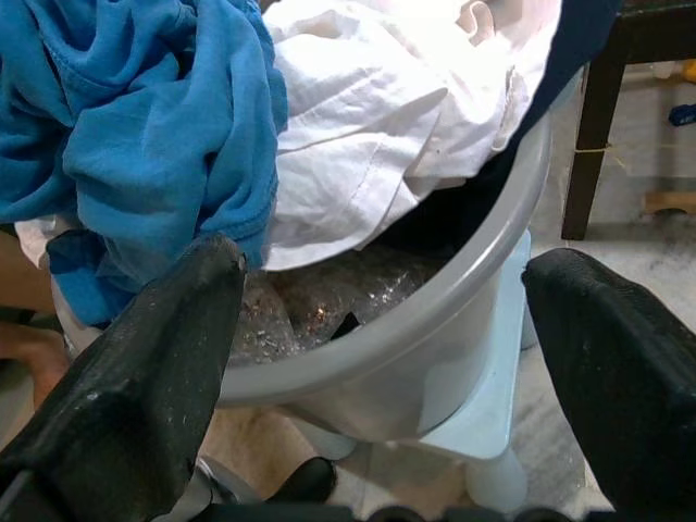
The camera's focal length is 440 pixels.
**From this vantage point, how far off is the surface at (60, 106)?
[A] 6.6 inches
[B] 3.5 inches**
[A] 6.6 inches

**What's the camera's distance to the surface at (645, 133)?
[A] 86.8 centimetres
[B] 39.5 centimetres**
[A] 86.8 centimetres

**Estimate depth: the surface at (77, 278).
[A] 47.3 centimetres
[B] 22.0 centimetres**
[B] 22.0 centimetres

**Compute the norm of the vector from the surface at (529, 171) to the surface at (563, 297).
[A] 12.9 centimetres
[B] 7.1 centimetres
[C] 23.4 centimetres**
[A] 12.9 centimetres

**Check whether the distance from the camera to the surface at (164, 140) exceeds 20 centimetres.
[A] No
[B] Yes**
[A] No

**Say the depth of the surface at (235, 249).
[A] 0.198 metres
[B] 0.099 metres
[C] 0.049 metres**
[B] 0.099 metres

